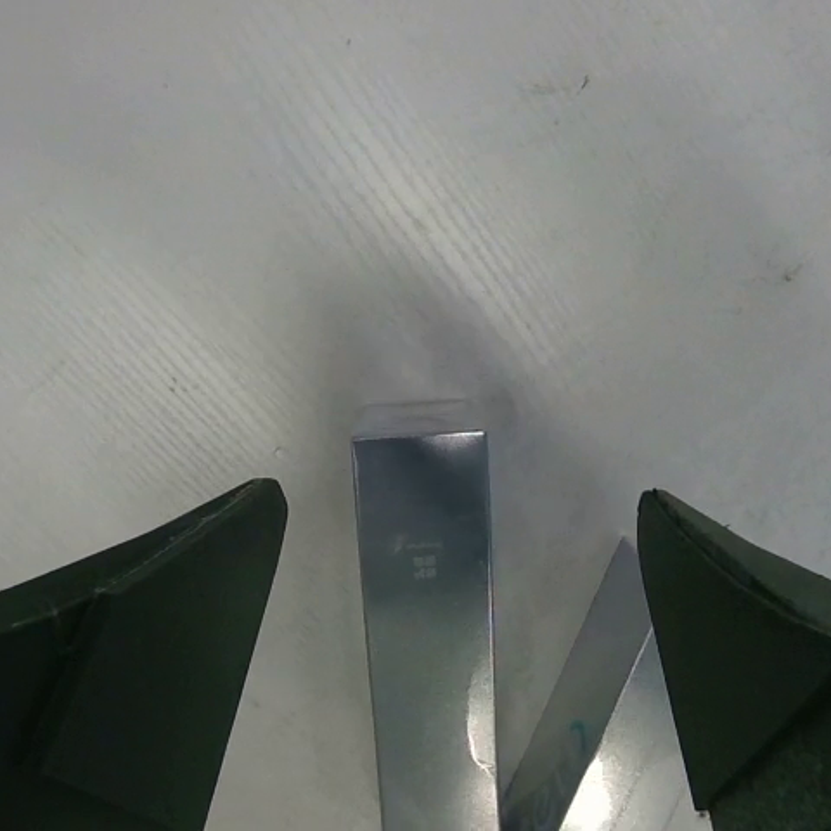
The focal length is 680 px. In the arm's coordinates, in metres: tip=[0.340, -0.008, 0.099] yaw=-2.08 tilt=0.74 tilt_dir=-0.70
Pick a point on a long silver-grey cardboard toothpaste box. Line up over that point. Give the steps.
Long silver-grey cardboard toothpaste box: at (421, 454)
Where the gripper would land: (440, 461)
Gap right in the image ≈ -0.005 m
Gap up in the image ≈ 0.003 m
Image right, in the arm's axes = (cos(yaw), sin(yaw)) = (cos(-2.08), sin(-2.08)) = (-0.487, -0.873)
Image up, in the arm's axes = (-sin(yaw), cos(yaw)) = (0.873, -0.487)
Move = gap right · image right + gap up · image up = -0.005 · (-0.487, -0.873) + 0.003 · (0.873, -0.487) = (0.005, 0.003) m
Target = tip + move = (0.340, -0.008) + (0.005, 0.003) = (0.345, -0.005) m
Length of the move = √(0.005² + 0.003²) = 0.006 m
Lined up to begin with (within 0.02 m)? 0.006 < 0.02, so yes
